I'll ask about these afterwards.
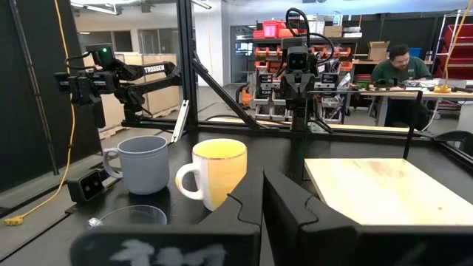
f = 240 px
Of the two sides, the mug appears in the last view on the left.
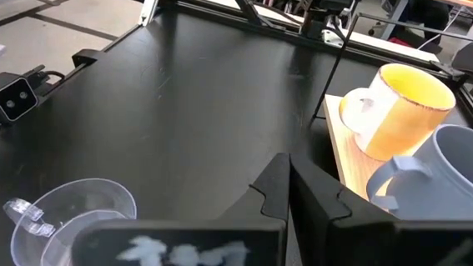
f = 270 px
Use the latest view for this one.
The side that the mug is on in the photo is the right.
